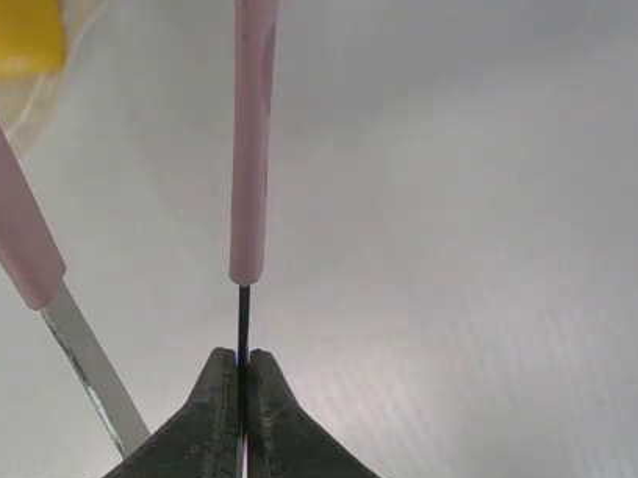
1. Of the spot at (485, 235) and the spot at (271, 463), which lies nearer to the camera? Answer in a sentence.
Measured from the camera, the closer of the spot at (485, 235) and the spot at (271, 463) is the spot at (271, 463).
2. Compute the depth of the spot at (305, 391) in camera coordinates. (Unit: millimetres) Answer in a sentence.
Seen from the camera, the spot at (305, 391) lies at a depth of 226 millimetres.
3. Can you tell how far the spot at (150, 99) is from the camera, in millimetres? Tell me briefly.
The depth at the spot at (150, 99) is 202 millimetres.
4. Depth reading at the spot at (189, 183), in millimetres? Answer in a sentence.
In camera coordinates, the spot at (189, 183) has a depth of 208 millimetres.
5. Compute the depth of the spot at (304, 294) in camera coordinates. (Unit: millimetres) Tell me briefly.
The depth at the spot at (304, 294) is 217 millimetres.
